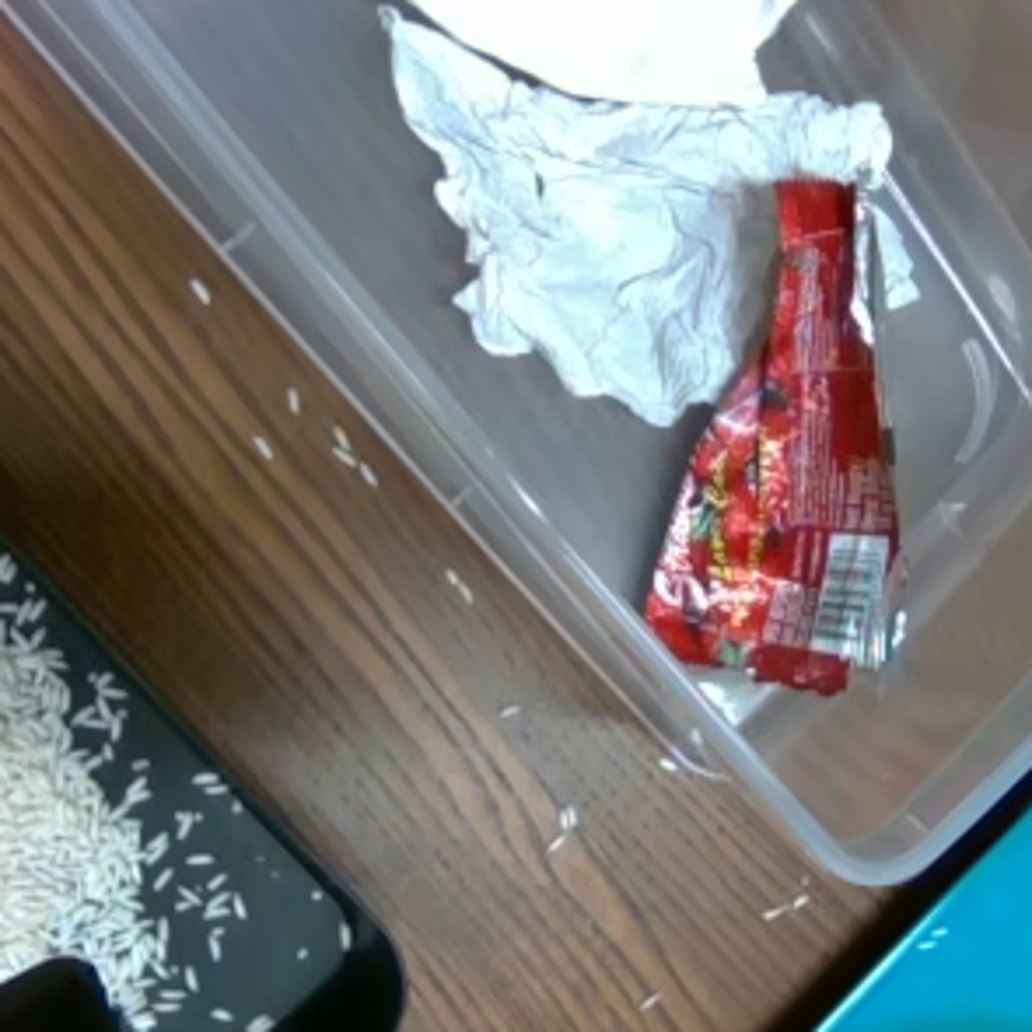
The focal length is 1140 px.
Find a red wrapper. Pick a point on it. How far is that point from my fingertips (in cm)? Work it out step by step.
Where the fingertips would meet: at (648, 1025), depth ~ 9.5 cm
Red wrapper: at (778, 554), depth ~ 31.4 cm
Forward = object depth - fingertip depth = 31.4 - 9.5 = 21.9 cm
Right of the fingertips ~ 3.3 cm
Down from the fingertips ~ -5.3 cm
Straight-line distance = sqrt(forward**2 + right**2 + down**2) = sqrt(21.9**2 + 3.3**2 + (-5.3)**2) = 22.8 cm
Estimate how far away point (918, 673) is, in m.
0.334
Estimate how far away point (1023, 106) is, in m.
0.305
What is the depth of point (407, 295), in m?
0.292
